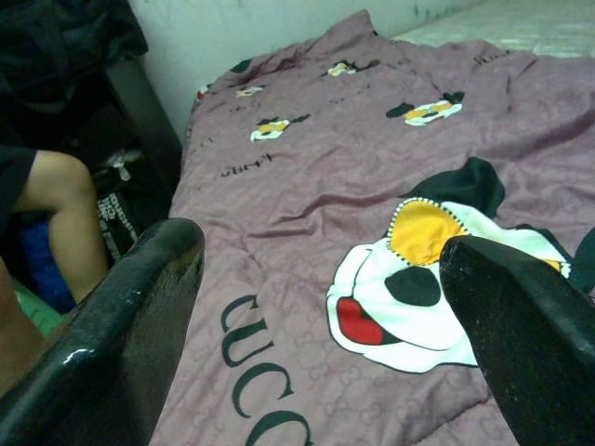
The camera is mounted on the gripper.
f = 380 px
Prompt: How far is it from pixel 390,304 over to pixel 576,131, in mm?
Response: Approx. 310mm

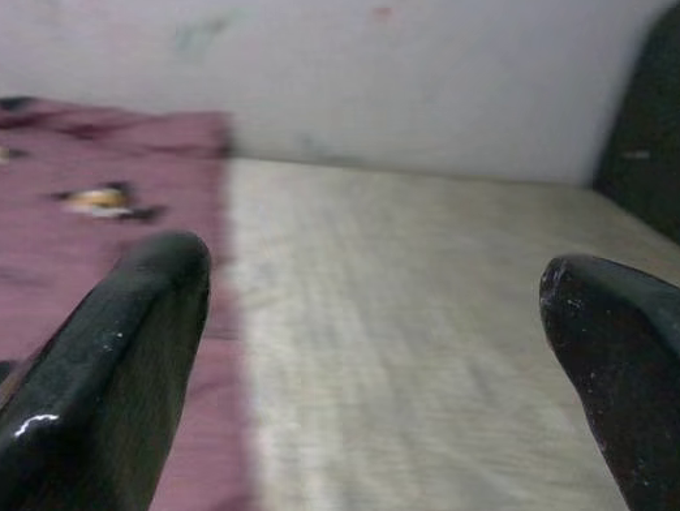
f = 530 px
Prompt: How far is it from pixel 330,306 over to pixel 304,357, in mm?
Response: Approx. 131mm

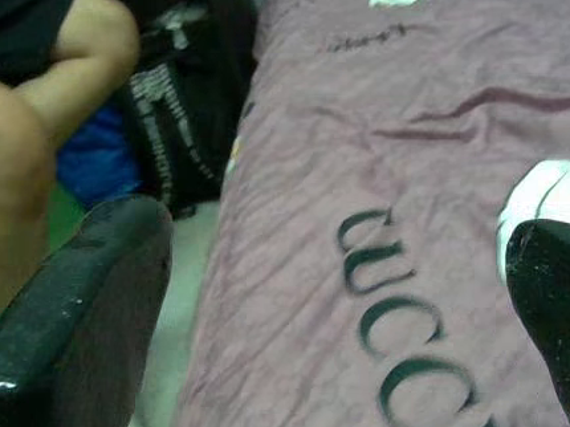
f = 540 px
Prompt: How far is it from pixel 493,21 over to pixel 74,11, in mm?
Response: Approx. 646mm

